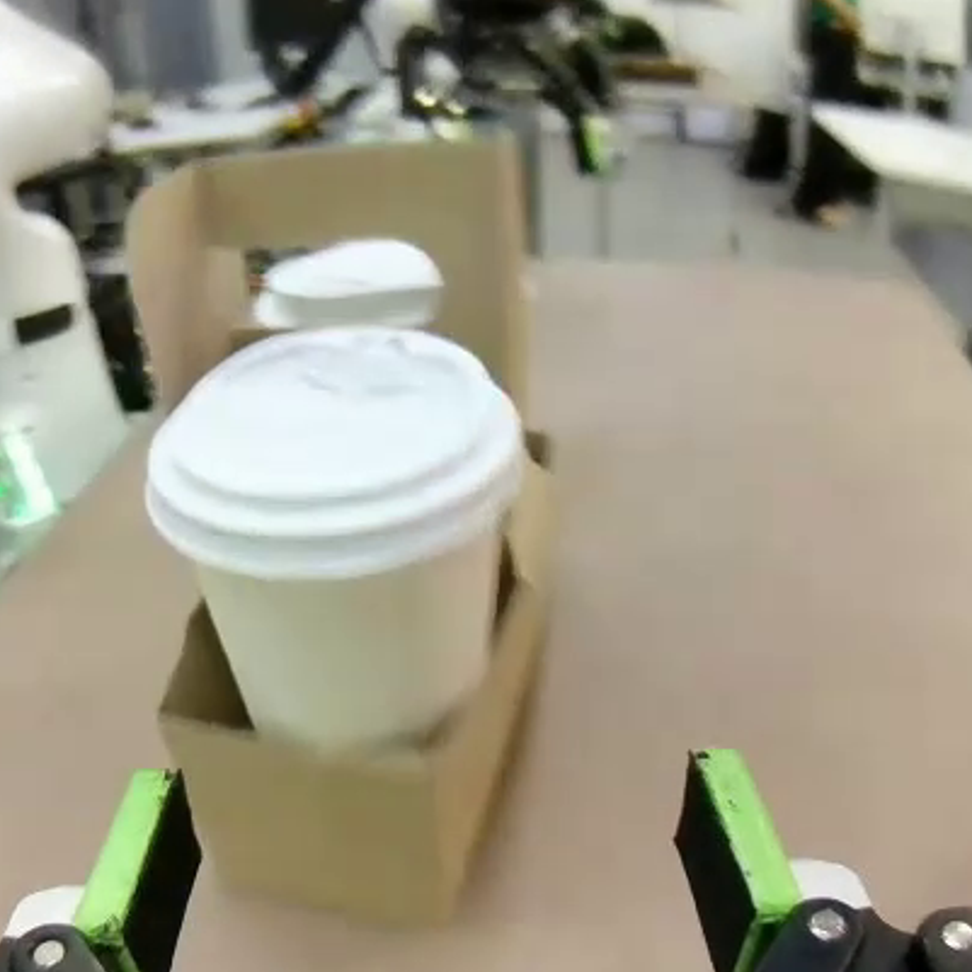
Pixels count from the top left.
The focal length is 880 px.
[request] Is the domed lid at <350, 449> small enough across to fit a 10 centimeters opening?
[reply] Yes
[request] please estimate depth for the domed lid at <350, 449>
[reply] About 18.3 centimeters.
